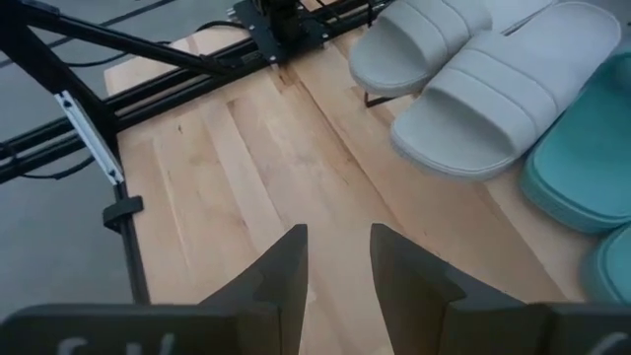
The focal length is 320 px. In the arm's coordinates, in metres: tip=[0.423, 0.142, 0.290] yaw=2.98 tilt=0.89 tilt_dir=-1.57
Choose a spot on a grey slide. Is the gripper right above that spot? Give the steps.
Grey slide: at (421, 30)
Going straight down, the gripper lands at: (369, 321)
Error right in the picture: about 0.071 m
Error up in the picture: about 0.226 m
Picture right, in the arm's axes = (cos(yaw), sin(yaw)) = (cos(2.98), sin(2.98)) = (-0.987, 0.161)
Picture up, in the arm's axes = (-sin(yaw), cos(yaw)) = (-0.161, -0.987)
Move = error right * picture right + error up * picture up = 0.071 * (-0.987, 0.161) + 0.226 * (-0.161, -0.987) = (-0.106, -0.212) m
Target = tip + move = (0.423, 0.142) + (-0.106, -0.212) = (0.317, -0.070) m
Distance to move = sqrt((-0.106)^2 + (-0.212)^2) = 0.237 m
Lined up (within 0.02 m)? 0.237 >= 0.02, so no
